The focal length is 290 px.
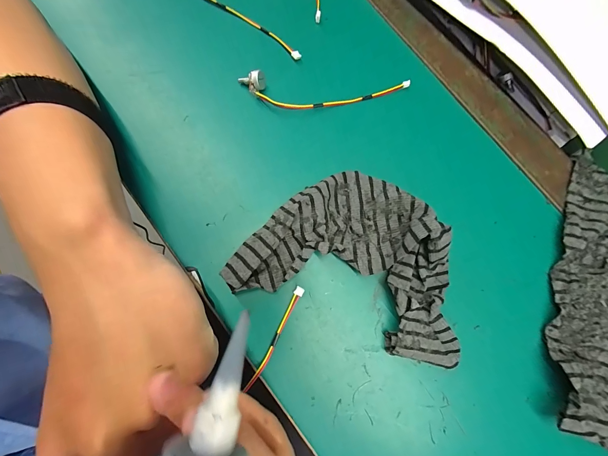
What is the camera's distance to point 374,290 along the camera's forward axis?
245mm

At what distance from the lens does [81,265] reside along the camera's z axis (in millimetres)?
139

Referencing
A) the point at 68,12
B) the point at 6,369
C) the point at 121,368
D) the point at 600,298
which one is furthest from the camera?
the point at 68,12

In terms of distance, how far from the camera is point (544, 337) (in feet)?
0.797

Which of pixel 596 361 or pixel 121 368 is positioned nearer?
pixel 121 368

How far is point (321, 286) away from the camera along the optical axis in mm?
243

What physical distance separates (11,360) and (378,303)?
28.8 cm

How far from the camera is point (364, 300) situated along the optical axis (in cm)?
24.2

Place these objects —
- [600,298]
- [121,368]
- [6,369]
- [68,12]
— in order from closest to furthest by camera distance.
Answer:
1. [121,368]
2. [6,369]
3. [600,298]
4. [68,12]

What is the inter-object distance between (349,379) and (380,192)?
0.156 m

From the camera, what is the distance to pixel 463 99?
0.944 ft

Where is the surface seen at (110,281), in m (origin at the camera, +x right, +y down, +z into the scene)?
(-0.095, 0.026, 0.141)

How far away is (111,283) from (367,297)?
183mm

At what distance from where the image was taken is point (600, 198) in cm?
27.1

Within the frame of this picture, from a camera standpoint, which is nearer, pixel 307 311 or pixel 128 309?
pixel 128 309

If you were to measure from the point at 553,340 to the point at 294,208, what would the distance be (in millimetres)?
249

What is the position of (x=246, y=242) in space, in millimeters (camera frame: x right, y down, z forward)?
(-48, 12, 240)

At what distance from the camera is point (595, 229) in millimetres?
259

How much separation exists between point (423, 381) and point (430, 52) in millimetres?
313

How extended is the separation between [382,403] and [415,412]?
28 mm

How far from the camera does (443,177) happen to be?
29.1cm

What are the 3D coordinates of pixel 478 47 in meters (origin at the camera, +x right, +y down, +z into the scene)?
(0.194, -0.201, 0.320)

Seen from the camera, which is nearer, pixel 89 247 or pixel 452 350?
pixel 89 247
